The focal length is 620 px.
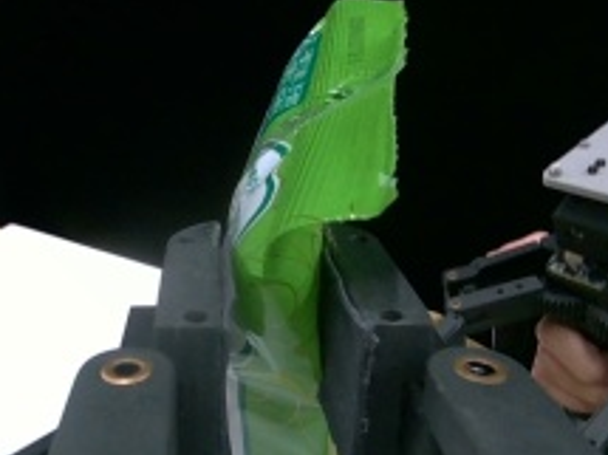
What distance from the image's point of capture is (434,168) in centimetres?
121.5

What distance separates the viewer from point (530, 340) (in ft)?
1.114

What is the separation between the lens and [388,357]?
0.080m

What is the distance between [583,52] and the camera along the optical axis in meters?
1.107

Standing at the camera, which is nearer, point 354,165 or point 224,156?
point 354,165

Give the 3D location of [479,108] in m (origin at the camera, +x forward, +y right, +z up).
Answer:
(1.168, 0.309, 0.214)

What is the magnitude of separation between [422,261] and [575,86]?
0.410 metres

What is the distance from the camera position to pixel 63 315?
493 millimetres

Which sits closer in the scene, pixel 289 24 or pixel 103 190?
pixel 289 24

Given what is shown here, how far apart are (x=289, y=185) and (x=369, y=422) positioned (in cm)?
3.5

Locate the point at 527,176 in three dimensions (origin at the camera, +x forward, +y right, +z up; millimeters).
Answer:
(1193, 400, 92)

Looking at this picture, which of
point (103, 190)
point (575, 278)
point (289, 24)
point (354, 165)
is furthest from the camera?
point (103, 190)

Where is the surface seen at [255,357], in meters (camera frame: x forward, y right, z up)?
(0.100, -0.008, -0.021)

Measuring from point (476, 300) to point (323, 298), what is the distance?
253 millimetres

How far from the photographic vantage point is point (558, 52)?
111.3cm

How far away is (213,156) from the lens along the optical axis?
4.289ft

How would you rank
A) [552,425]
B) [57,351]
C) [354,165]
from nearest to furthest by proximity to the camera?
[552,425] → [354,165] → [57,351]

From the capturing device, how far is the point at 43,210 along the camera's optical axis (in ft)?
4.754

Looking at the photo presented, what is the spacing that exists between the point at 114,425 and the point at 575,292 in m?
0.309

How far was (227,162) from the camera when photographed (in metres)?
1.307

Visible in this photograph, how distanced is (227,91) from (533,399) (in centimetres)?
123.1

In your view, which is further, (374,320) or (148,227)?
(148,227)
